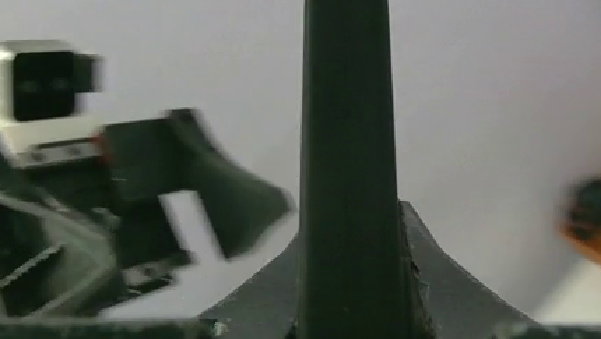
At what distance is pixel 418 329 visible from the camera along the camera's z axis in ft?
0.243

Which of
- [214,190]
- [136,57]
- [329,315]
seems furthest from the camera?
[136,57]

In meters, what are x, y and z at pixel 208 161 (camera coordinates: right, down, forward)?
(-0.051, -0.005, 0.351)

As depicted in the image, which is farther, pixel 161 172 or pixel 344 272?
pixel 161 172

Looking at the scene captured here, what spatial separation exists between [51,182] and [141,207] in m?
0.048

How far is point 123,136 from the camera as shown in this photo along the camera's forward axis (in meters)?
0.361

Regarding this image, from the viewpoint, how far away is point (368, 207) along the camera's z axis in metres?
0.074

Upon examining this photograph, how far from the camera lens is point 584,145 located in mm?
785

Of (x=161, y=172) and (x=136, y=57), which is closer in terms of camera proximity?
(x=161, y=172)

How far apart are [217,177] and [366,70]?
0.890 feet

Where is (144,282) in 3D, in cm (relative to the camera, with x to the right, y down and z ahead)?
(-8.1, 6.0, 33.5)

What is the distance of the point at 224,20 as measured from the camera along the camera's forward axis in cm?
70.2

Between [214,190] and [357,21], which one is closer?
[357,21]

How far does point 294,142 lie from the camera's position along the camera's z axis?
737 mm

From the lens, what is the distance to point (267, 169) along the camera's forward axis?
736 millimetres

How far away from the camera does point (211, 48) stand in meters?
0.706

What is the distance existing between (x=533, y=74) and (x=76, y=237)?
654mm

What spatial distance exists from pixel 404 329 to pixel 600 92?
0.819 metres

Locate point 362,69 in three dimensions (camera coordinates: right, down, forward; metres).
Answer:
(0.009, -0.014, 0.080)

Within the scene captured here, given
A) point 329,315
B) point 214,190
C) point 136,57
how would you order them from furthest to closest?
point 136,57 → point 214,190 → point 329,315

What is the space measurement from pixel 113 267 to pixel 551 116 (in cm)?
67.2

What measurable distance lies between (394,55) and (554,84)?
0.224 m

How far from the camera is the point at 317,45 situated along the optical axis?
3.24 inches
